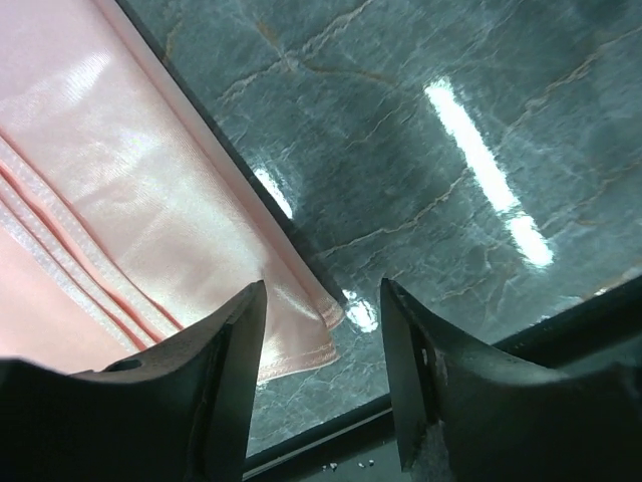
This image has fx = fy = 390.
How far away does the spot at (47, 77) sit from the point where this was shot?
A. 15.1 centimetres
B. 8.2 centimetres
A. 15.1 centimetres
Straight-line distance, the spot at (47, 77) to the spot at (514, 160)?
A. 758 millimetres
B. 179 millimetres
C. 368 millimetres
B. 179 millimetres
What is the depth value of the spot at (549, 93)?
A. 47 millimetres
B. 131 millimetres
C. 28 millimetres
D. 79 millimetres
B. 131 millimetres
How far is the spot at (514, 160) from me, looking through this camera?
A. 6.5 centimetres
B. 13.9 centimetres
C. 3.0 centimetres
B. 13.9 centimetres
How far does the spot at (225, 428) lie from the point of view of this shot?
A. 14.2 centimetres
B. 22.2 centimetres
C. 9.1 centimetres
C. 9.1 centimetres
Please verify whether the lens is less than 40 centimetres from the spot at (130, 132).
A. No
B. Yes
B. Yes
